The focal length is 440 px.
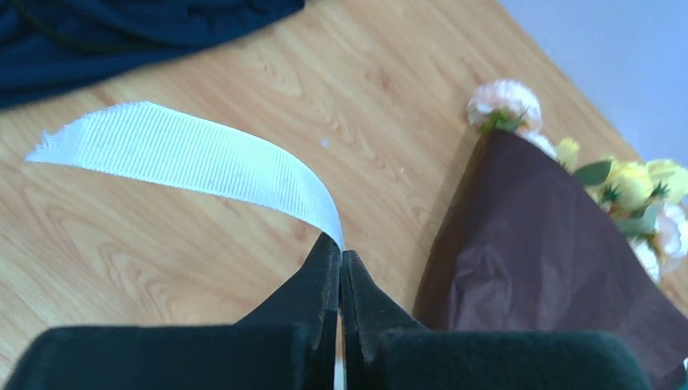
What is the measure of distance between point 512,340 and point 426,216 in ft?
1.288

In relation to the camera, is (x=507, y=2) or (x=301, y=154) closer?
(x=301, y=154)

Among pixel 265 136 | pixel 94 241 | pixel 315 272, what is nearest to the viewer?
pixel 315 272

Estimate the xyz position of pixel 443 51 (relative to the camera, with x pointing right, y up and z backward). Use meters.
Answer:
(0.114, 0.163, -0.499)

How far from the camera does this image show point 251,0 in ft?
1.205

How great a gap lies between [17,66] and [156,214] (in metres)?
0.132

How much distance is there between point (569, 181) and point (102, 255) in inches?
15.03

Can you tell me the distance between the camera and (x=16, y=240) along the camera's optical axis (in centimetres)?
28.0

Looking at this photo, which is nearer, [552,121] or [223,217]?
[223,217]

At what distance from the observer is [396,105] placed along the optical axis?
0.446m

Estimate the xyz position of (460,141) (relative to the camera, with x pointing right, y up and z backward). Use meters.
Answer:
(0.126, 0.057, -0.469)

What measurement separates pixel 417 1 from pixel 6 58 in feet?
1.314

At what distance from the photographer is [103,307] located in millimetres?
289

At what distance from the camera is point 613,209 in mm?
415

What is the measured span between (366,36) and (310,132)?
13.6cm

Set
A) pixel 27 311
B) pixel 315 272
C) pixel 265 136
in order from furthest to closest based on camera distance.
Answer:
1. pixel 265 136
2. pixel 27 311
3. pixel 315 272

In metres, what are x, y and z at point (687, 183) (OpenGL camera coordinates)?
(0.344, 0.011, -0.428)

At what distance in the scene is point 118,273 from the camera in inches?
11.75

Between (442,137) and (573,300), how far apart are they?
200 millimetres

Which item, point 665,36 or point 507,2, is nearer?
point 665,36

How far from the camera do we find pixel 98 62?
1.046 ft

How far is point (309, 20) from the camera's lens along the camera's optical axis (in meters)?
0.432

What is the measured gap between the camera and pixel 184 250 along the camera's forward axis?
12.65 inches
